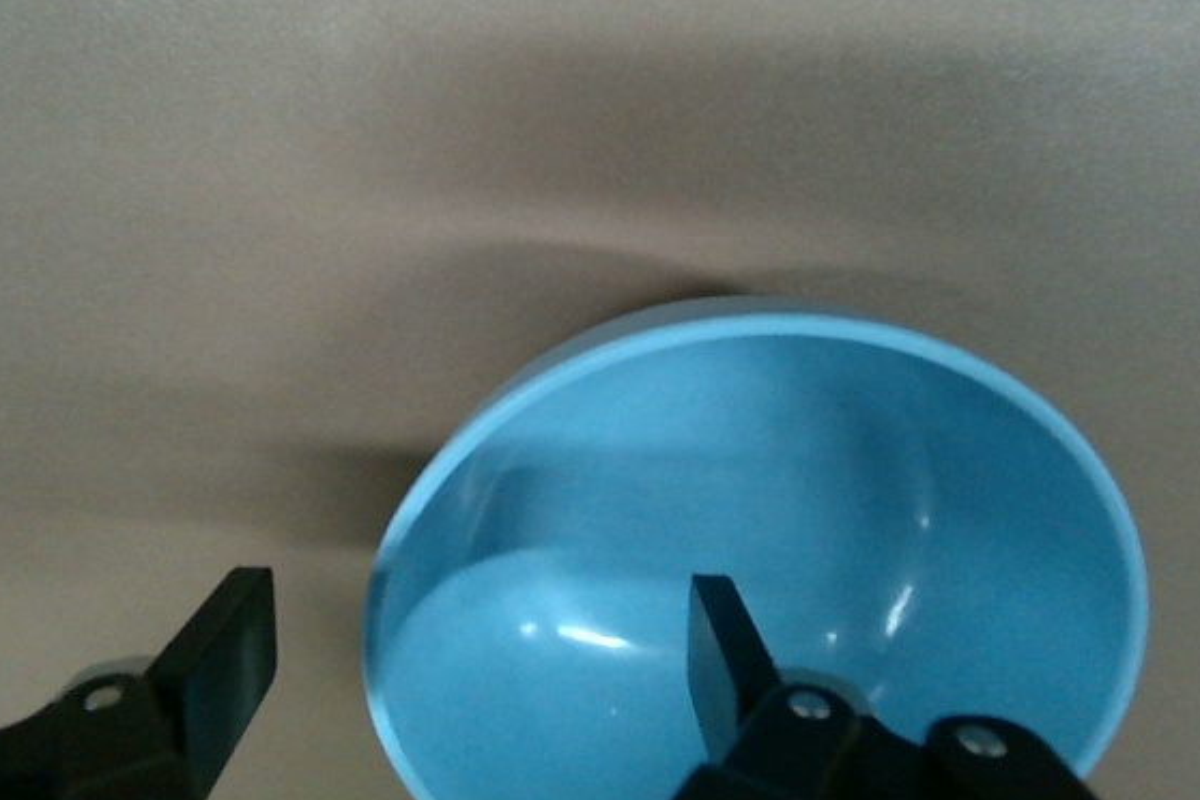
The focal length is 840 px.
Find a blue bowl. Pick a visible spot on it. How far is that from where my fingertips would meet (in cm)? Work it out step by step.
Where the fingertips would meet: pixel (481, 629), depth ≈ 16.4 cm
Blue bowl: pixel (807, 478), depth ≈ 18.7 cm
Ahead = object depth − fingertip depth = 18.7 − 16.4 = 2.3 cm
Right of the fingertips ≈ 7.2 cm
Down from the fingertips ≈ -2.5 cm
Straight-line distance = √(ahead² + right² + down²) = √(2.3² + 7.2² + (-2.5)²) = 8.0 cm
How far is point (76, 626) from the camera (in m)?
0.21
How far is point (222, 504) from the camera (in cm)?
20.1
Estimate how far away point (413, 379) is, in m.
0.19
